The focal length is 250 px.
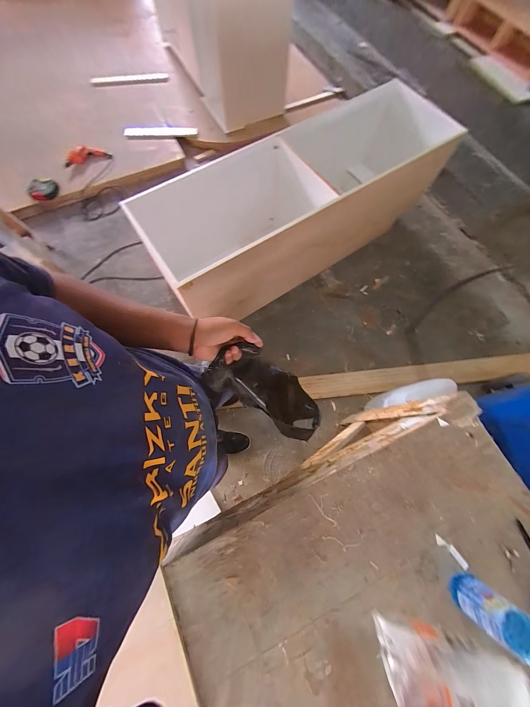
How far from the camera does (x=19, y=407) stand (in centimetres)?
15.1

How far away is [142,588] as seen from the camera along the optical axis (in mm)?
218

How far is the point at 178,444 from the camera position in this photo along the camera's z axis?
30.4 cm

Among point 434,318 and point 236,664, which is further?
point 434,318

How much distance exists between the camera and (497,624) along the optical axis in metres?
0.371

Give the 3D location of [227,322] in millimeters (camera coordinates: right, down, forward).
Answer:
(-60, -50, 396)

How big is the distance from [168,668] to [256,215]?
1745 mm

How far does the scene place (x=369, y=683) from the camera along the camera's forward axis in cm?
41.9

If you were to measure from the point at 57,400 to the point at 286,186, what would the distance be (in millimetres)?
1556

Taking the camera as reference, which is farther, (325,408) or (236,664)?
(325,408)

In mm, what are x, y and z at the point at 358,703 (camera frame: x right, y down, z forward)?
(157, 588, 412)

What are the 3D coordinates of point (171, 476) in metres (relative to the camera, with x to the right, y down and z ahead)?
(-0.111, 0.146, 0.291)

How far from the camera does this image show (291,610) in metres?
0.448

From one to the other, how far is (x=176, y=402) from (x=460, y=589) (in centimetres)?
59.3

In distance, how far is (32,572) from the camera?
13.8 centimetres

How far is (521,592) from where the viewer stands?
46.0 centimetres

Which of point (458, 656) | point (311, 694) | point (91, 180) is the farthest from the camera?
point (91, 180)

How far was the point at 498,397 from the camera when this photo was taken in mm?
1165

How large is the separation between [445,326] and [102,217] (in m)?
2.499

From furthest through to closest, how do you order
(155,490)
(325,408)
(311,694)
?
1. (325,408)
2. (311,694)
3. (155,490)

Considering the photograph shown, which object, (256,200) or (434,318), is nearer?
(256,200)

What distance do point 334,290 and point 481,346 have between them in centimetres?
98.1

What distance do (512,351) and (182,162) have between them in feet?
8.988
